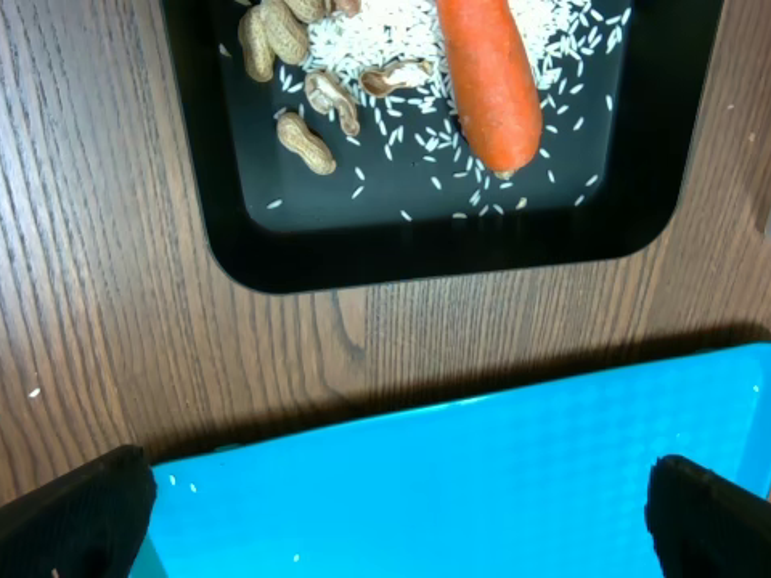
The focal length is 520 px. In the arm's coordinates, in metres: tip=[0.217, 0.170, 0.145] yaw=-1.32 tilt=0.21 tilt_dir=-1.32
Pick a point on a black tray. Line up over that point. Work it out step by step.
Black tray: at (333, 241)
Where the gripper would land: (327, 218)
Error right in the image ≈ 0.002 m
Error up in the image ≈ -0.009 m
Image right, in the arm's axes = (cos(yaw), sin(yaw)) = (cos(-1.32), sin(-1.32)) = (0.248, -0.969)
Image up, in the arm's axes = (-sin(yaw), cos(yaw)) = (0.969, 0.248)
Move = error right × image right + error up × image up = 0.002 × (0.248, -0.969) + (-0.009) × (0.969, 0.248) = (-0.008, -0.004) m
New position = tip + move = (0.217, 0.170) + (-0.008, -0.004) = (0.209, 0.166) m
Length of the move = √((-0.008)² + (-0.004)²) = 0.009 m
Already lined up (within 0.02 m)? 0.009 < 0.02, so yes
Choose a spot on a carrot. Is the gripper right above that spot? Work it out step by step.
Carrot: at (490, 69)
Where the gripper would land: (327, 218)
Error right in the image ≈ 0.058 m
Error up in the image ≈ 0.062 m
Image right, in the arm's axes = (cos(yaw), sin(yaw)) = (cos(-1.32), sin(-1.32)) = (0.248, -0.969)
Image up, in the arm's axes = (-sin(yaw), cos(yaw)) = (0.969, 0.248)
Move = error right × image right + error up × image up = 0.058 × (0.248, -0.969) + 0.062 × (0.969, 0.248) = (0.074, -0.041) m
New position = tip + move = (0.217, 0.170) + (0.074, -0.041) = (0.291, 0.129) m
Length of the move = √(0.074² + (-0.041)²) = 0.085 m
Lined up (within 0.02 m)? 0.085 ≥ 0.02, so no
